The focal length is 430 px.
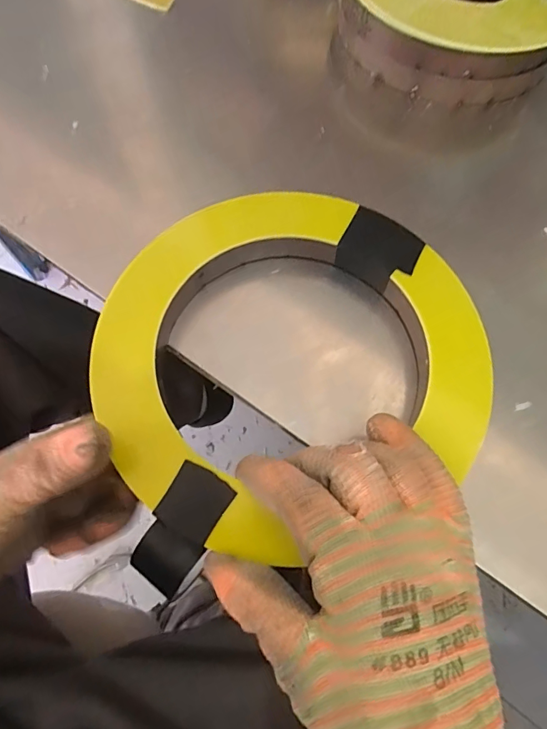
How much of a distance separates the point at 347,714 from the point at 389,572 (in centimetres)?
4.7

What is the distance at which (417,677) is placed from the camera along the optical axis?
0.455 ft

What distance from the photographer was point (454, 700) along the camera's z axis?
14.0 centimetres

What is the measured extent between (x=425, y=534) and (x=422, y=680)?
0.05 m

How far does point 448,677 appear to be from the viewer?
0.468 feet

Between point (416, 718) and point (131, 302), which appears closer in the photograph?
point (416, 718)

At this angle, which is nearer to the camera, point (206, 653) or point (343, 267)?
point (343, 267)

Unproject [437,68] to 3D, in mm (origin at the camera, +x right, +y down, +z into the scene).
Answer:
(125, -226, 332)

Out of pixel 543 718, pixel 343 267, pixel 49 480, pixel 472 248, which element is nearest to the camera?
pixel 49 480

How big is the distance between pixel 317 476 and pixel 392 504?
34mm

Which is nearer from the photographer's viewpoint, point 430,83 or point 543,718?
point 430,83

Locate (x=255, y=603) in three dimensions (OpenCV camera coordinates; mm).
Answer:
(-8, 100, 178)

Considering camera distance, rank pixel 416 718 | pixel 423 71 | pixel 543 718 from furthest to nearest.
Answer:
pixel 543 718 > pixel 423 71 > pixel 416 718

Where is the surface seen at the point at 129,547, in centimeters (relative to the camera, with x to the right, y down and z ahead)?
(-29.8, 37.9, 88.2)

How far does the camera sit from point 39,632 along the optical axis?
1.085ft

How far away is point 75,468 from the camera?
190mm

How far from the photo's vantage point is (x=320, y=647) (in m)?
0.16

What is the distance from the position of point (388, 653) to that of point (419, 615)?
0.64 inches

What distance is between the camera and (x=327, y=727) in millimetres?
147

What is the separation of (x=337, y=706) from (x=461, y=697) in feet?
0.14

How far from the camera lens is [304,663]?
0.16 metres

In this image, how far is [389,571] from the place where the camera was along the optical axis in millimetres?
153

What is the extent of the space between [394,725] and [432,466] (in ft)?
0.33
